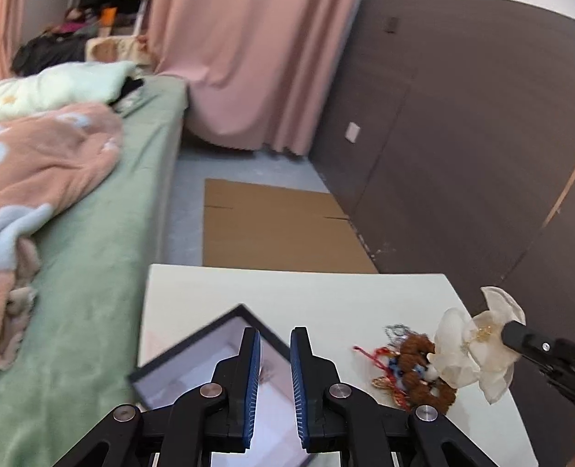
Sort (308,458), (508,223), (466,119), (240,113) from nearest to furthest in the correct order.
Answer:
(308,458) < (508,223) < (466,119) < (240,113)

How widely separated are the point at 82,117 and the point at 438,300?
70.8 cm

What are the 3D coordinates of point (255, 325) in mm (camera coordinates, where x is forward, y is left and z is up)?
(206, 24, -69)

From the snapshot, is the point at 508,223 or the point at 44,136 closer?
the point at 44,136

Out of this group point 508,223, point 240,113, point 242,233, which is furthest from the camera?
point 240,113

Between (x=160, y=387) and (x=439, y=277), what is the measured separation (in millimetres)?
428

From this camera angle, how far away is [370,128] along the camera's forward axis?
122.0 cm

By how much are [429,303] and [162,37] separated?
1.526 meters

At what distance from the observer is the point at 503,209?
611mm

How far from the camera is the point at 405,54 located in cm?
96.3

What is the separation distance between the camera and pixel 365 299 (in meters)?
0.339

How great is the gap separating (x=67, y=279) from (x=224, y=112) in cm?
133.9

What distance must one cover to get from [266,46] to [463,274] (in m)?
1.339

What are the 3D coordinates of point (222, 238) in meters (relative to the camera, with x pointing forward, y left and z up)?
(1.030, 0.238, -0.018)

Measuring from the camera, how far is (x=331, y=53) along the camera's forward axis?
134.1 centimetres

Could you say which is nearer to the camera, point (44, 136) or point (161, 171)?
point (44, 136)

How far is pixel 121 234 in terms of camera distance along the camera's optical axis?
0.315 m

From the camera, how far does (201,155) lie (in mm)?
1523

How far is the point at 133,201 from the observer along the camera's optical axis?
0.375 meters

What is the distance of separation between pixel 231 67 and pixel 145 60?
0.476 meters

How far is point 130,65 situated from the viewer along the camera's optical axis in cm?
70.2

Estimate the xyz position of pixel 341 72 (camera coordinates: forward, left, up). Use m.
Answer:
(1.461, -0.324, 0.953)

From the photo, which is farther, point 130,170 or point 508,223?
point 508,223
